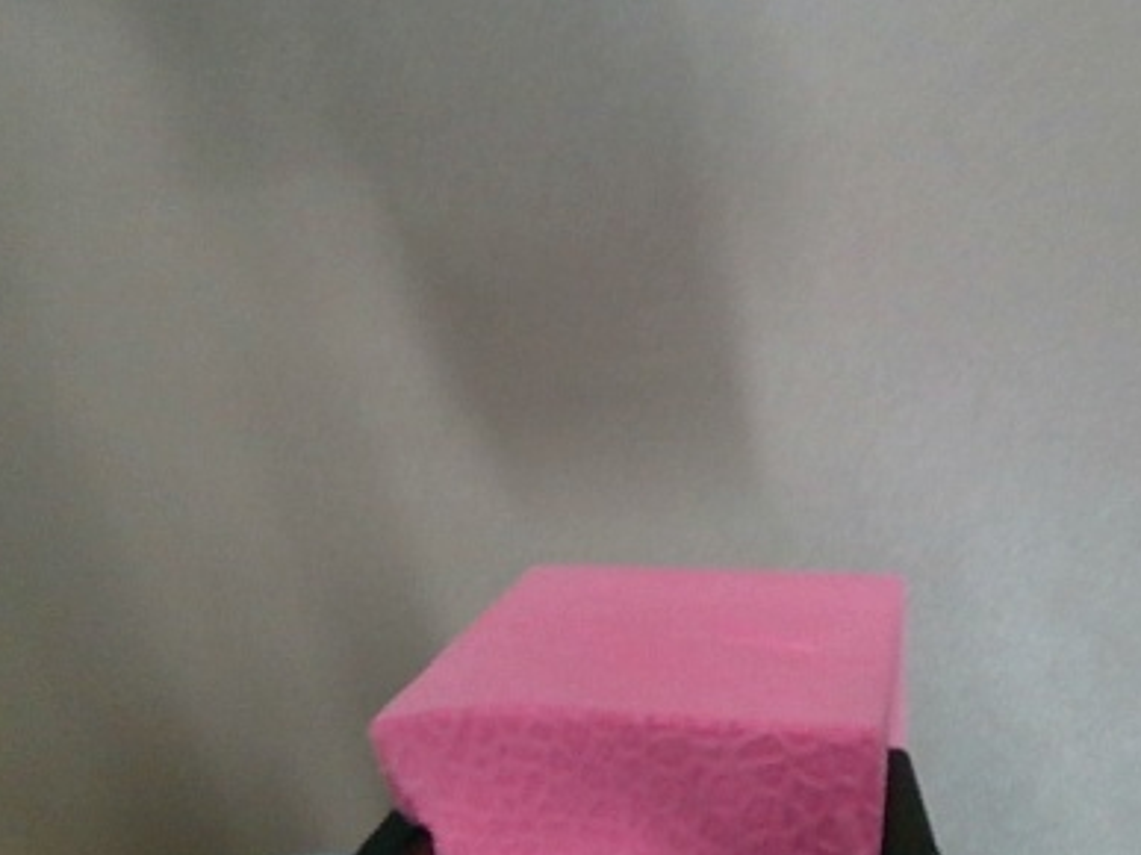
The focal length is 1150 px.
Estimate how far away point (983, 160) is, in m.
0.271
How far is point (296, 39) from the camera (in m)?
0.270
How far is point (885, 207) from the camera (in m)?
0.273
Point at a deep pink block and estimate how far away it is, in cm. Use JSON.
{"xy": [638, 759], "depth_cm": 12.5}
